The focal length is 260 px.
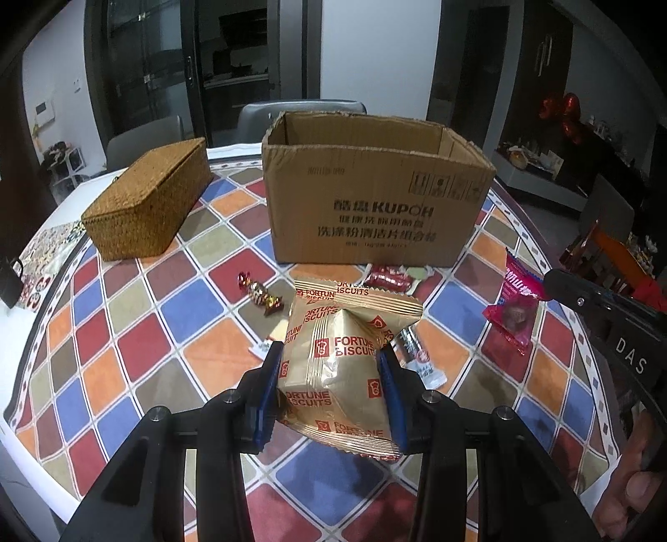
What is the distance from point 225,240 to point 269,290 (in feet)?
0.383

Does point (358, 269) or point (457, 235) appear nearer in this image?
point (457, 235)

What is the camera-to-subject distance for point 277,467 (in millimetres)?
167

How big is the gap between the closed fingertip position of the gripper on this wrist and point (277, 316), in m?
0.143

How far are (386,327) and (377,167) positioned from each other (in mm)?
161

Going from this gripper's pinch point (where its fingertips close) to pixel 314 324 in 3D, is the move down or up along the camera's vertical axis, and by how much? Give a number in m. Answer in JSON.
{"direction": "up", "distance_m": 0.019}

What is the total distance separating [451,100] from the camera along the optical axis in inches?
97.77

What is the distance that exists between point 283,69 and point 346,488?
169.6cm

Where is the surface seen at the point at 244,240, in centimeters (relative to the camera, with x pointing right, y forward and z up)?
(-11.9, 33.7, 5.9)

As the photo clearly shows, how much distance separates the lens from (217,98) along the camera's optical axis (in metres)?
2.401

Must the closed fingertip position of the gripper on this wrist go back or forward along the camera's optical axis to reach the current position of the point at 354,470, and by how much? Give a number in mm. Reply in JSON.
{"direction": "forward", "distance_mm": 37}

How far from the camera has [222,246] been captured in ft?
1.081

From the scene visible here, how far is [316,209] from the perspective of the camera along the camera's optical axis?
24.3cm

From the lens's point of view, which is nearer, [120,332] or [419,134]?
[120,332]

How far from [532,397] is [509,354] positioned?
2.40 inches

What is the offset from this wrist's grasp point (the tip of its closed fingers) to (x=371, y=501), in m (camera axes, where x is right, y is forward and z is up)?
(0.033, 0.018, -0.140)

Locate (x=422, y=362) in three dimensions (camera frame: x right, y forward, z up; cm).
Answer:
(8.3, 21.4, -7.1)

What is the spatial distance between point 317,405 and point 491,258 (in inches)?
14.15

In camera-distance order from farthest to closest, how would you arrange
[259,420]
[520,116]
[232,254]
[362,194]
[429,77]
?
[520,116] → [429,77] → [232,254] → [362,194] → [259,420]

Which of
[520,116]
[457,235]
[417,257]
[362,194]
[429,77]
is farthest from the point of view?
[520,116]

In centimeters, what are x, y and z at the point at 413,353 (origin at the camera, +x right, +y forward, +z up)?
(7.6, 22.1, -6.4)

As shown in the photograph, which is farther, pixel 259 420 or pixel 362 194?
pixel 362 194

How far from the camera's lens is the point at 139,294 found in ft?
0.891

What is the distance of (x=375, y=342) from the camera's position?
0.320 feet

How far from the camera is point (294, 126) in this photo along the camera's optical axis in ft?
0.970

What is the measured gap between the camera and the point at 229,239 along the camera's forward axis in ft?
1.109

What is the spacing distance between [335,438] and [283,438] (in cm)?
13.0
